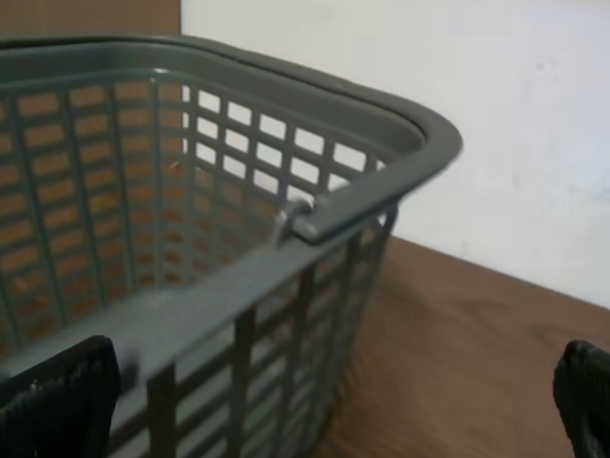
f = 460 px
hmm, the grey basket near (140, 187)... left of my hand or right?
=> left
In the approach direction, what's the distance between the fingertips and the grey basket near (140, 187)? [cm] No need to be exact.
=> 29
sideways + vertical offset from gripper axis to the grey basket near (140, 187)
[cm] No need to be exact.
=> 17 to the left and 9 down
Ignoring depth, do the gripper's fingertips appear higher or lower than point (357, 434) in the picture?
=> higher
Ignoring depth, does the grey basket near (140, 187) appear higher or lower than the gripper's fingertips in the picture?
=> higher
